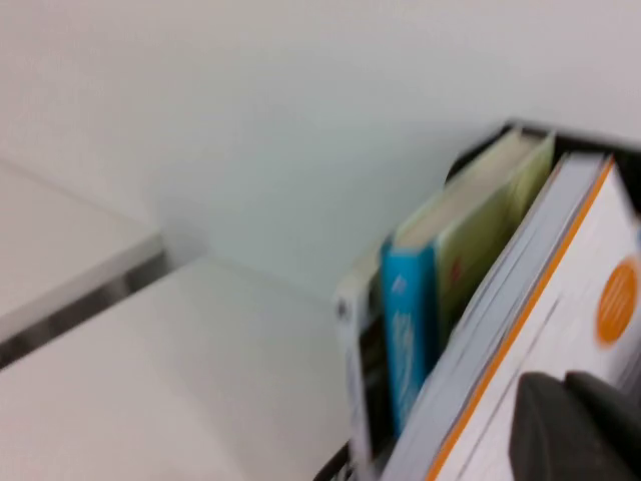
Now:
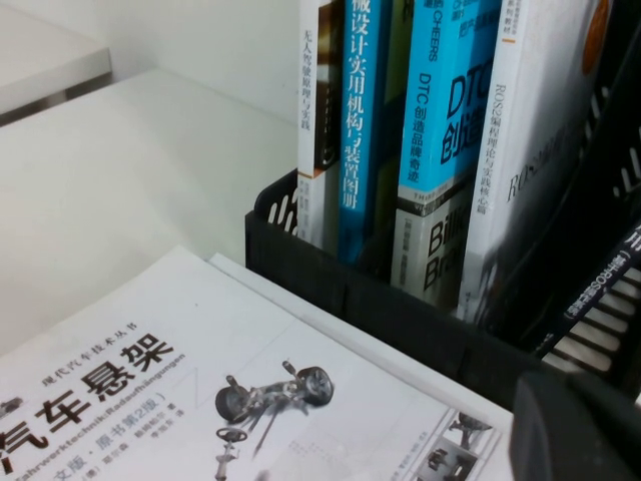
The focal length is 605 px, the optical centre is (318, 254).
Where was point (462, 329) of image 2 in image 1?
out of view
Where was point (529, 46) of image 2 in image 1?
hidden
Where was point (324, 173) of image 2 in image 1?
[376, 459]
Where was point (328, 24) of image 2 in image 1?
[370, 340]
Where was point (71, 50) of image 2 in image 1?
[125, 238]
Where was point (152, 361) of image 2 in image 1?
out of view
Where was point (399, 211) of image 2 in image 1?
out of view
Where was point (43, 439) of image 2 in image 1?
out of view
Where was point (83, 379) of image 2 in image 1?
out of view
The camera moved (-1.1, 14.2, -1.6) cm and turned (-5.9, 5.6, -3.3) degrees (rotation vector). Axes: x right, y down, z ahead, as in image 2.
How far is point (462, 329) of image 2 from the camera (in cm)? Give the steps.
Match in image 1: out of view, so can't triangulate
Depth by eye: about 34.1 cm
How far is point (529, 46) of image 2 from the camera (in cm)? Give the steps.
Match in image 1: hidden, so can't triangulate
Depth by eye: about 31.0 cm
